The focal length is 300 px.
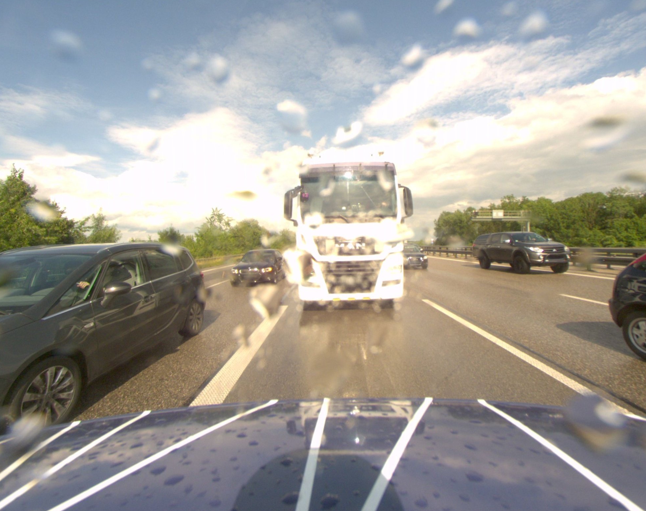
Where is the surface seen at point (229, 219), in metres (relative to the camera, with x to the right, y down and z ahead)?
(-16.41, -6.30, 53.14)

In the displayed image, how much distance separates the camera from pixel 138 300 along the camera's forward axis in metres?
3.89

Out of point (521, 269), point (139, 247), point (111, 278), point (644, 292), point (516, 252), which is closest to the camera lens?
point (644, 292)

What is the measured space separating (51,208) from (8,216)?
411cm

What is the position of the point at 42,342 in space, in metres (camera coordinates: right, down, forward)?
(-2.37, 0.73, 2.60)

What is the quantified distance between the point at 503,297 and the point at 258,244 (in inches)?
2237

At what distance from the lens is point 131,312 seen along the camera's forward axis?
364 centimetres

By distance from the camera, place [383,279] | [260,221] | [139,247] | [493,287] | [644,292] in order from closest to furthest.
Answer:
[644,292] < [383,279] < [493,287] < [139,247] < [260,221]

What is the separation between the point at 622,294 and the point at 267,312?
646 cm

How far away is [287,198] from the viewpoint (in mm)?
6814

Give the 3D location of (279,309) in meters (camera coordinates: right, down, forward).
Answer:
(-1.14, 1.40, 7.92)

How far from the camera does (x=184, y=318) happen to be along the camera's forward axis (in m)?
4.95

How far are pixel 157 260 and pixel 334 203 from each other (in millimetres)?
5136

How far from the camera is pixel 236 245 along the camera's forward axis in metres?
52.5

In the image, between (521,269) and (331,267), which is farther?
(521,269)

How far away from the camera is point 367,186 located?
6940 mm

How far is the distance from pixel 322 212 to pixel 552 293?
7.09 meters

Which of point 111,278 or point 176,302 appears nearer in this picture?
point 176,302

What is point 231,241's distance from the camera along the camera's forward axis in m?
43.5

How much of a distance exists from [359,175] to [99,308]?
540 cm

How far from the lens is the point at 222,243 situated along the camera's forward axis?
40.7 meters

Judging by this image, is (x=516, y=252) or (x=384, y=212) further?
(x=516, y=252)

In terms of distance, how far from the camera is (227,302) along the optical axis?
917 cm
